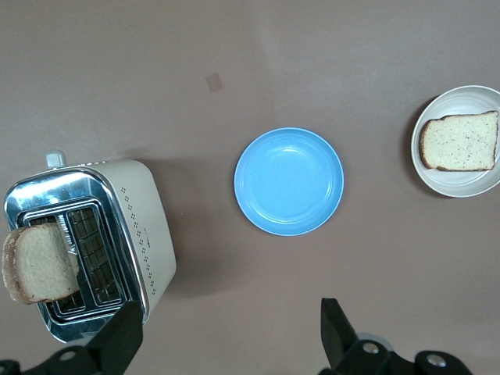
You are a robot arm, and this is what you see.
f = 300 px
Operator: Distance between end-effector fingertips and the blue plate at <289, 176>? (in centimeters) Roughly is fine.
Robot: My estimate: 42cm.
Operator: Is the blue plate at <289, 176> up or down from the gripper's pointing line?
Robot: You'd move up.
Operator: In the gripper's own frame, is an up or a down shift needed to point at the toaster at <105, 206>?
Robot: You'd move up.
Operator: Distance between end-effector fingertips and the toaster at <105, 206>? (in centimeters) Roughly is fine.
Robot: My estimate: 30cm.
